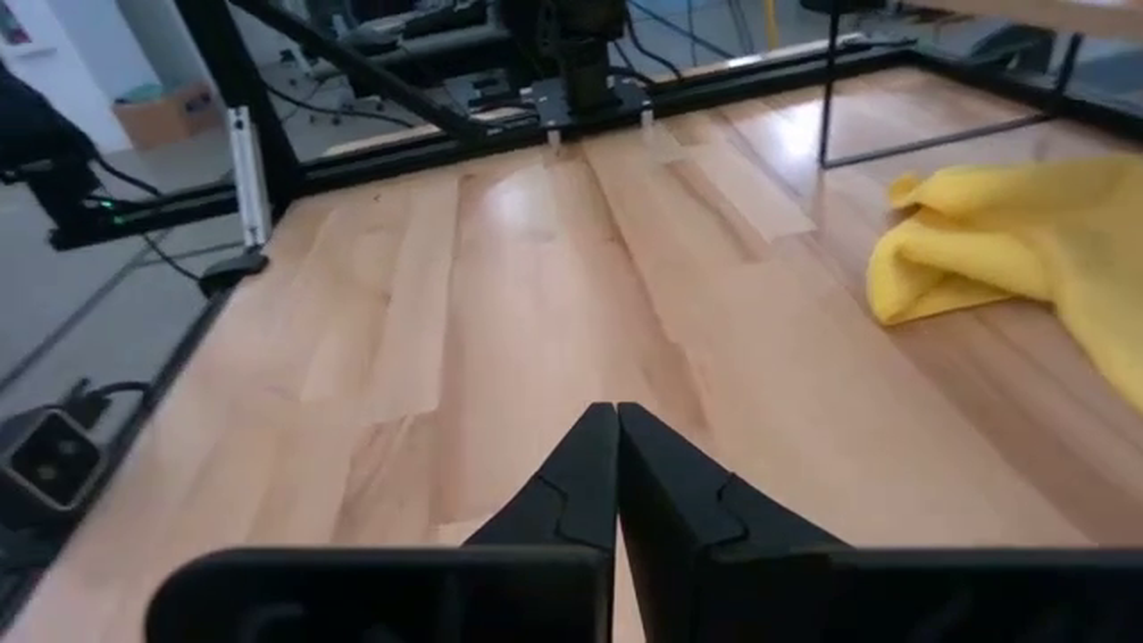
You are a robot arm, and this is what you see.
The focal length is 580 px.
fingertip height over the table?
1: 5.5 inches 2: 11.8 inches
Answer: 1
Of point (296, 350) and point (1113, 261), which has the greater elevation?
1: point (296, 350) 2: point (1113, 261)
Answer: 2
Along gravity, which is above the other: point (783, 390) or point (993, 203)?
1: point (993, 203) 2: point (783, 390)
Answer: 1
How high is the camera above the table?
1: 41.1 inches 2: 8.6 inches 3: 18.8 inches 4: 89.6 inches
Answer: 2
